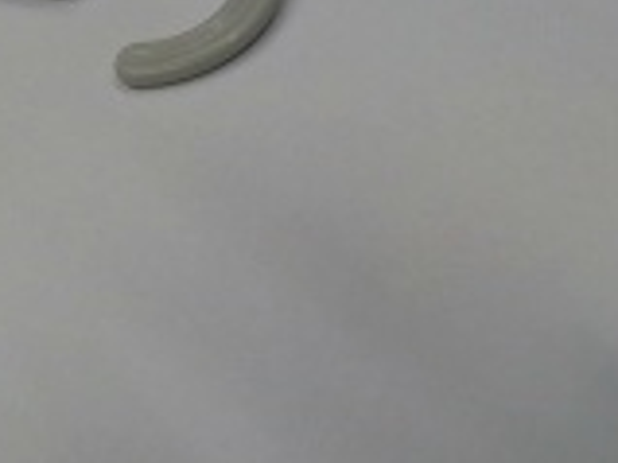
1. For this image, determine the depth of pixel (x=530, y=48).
Maybe 20.3 centimeters.
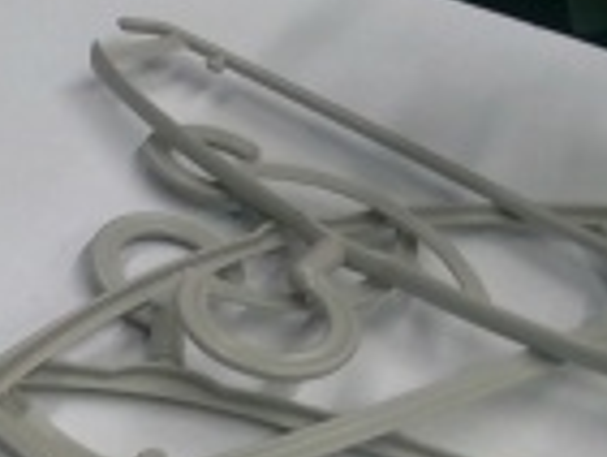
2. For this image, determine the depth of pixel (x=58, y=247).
Maybe 37.0 centimeters.
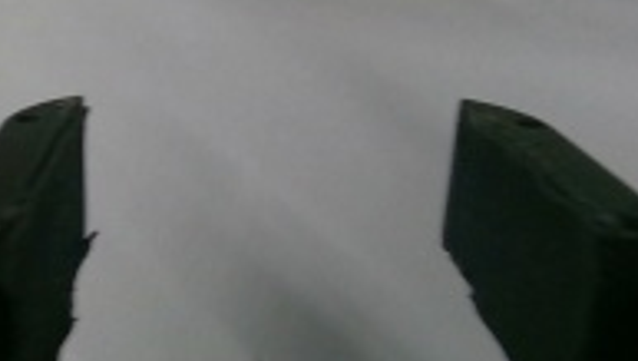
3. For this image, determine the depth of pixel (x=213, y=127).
Maybe 15.9 centimeters.
